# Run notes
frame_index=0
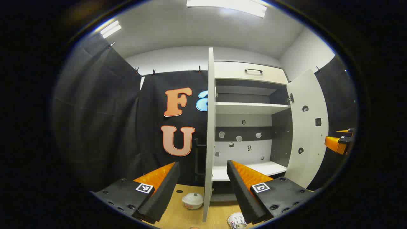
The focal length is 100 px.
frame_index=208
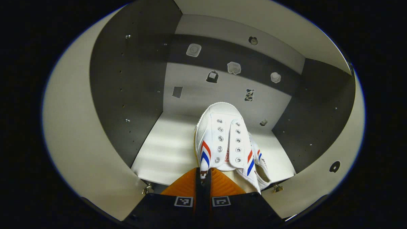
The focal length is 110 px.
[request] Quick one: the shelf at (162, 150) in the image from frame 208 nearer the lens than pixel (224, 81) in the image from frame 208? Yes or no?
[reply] Yes.
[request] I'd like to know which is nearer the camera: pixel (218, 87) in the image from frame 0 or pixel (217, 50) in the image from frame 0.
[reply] pixel (218, 87) in the image from frame 0
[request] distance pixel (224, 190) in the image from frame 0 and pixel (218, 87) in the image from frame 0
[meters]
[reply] 0.811
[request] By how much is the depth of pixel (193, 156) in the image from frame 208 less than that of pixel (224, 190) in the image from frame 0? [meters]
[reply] 0.258
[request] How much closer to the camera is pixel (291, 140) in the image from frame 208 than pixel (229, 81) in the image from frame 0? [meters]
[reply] 0.241
